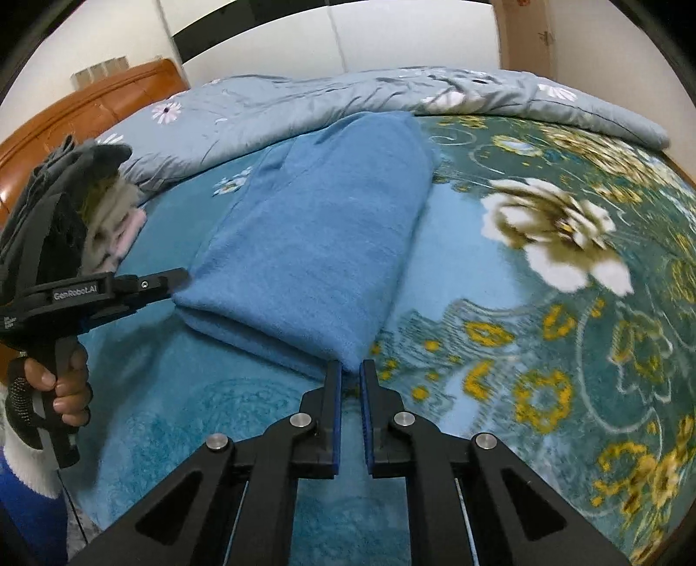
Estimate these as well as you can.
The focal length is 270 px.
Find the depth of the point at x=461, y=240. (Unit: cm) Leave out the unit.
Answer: 17.8
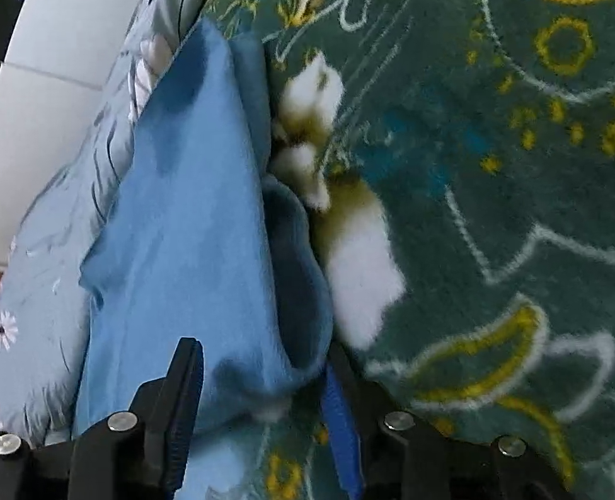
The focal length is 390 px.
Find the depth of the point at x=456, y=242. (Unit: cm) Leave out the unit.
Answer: 9.3
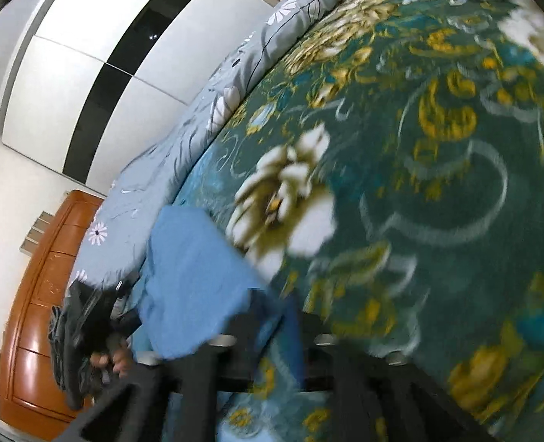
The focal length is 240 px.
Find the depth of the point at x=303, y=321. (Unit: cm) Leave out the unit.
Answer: 9.1
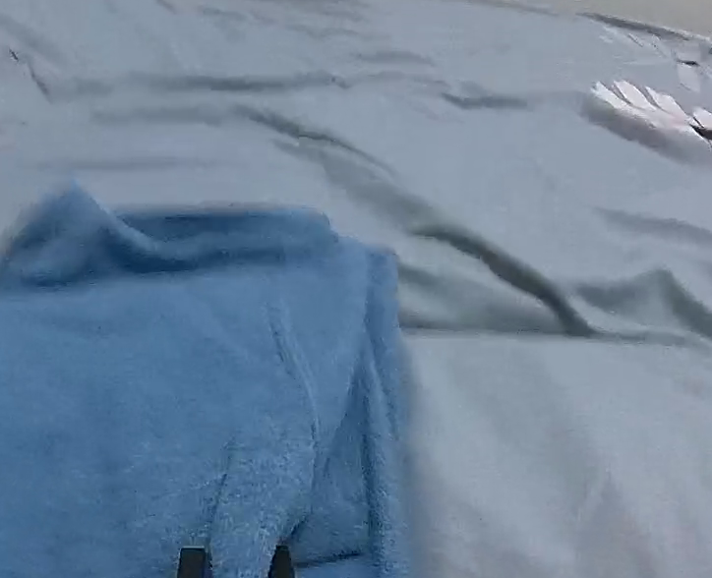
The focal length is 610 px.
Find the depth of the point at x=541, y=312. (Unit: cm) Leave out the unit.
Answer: 22.4
